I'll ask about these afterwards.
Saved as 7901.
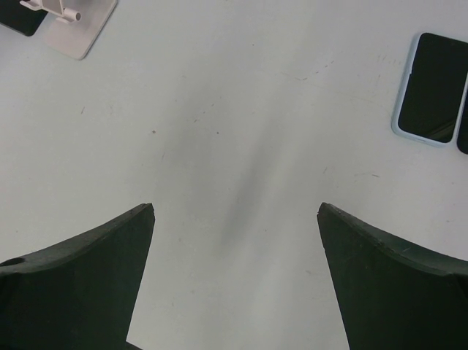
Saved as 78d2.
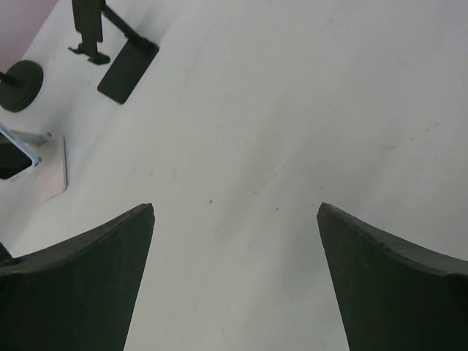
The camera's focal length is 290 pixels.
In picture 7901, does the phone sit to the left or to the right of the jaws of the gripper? right
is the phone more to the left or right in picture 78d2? left
